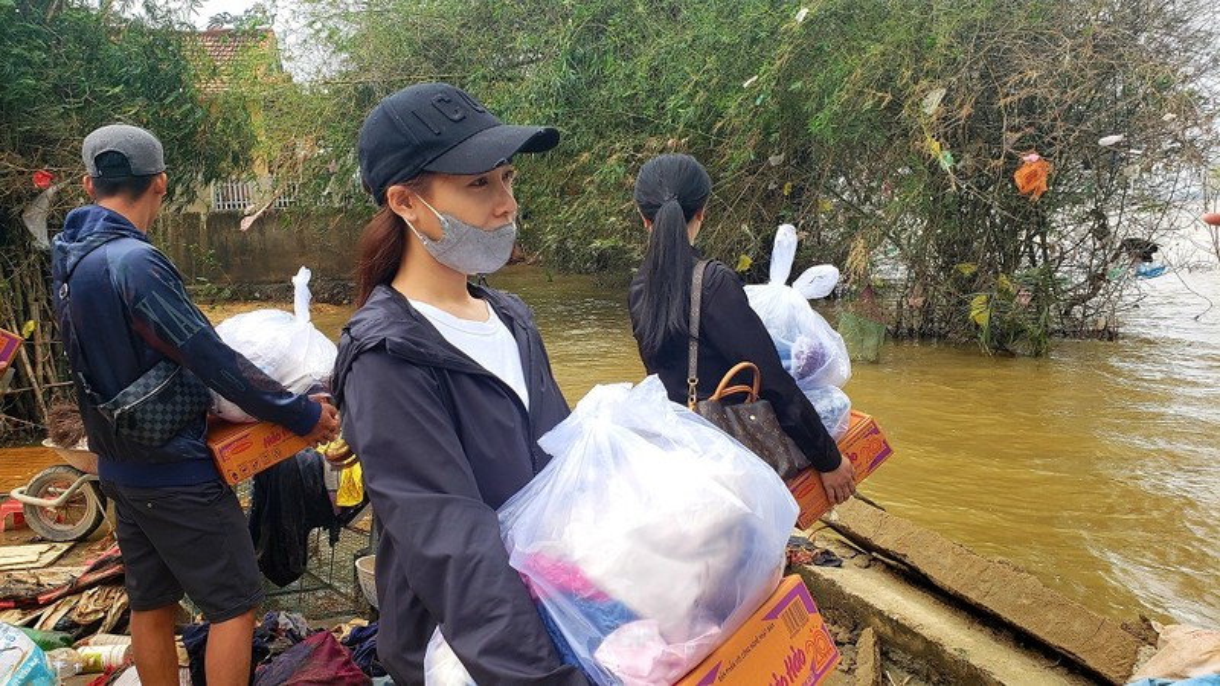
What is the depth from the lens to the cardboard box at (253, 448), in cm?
283.0
